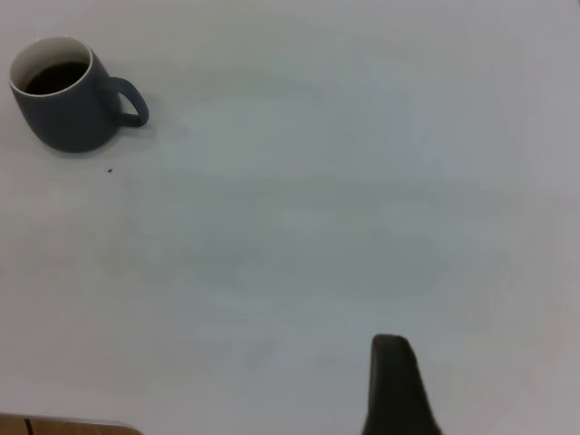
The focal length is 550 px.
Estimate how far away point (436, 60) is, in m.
0.644
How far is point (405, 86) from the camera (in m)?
0.623
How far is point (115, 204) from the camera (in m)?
0.546
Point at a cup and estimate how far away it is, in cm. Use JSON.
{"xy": [67, 112], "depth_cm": 53.4}
